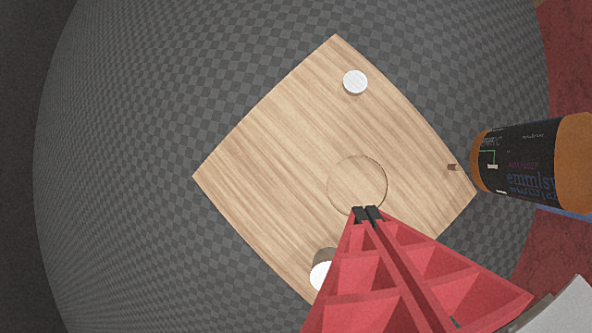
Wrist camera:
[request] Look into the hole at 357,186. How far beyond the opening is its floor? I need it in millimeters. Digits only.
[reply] 4
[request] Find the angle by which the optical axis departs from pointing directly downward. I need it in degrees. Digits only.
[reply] 9
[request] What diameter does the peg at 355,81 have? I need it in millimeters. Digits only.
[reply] 19
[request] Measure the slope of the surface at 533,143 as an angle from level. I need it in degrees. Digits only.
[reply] 90
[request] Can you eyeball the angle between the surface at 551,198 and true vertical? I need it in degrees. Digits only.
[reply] 1
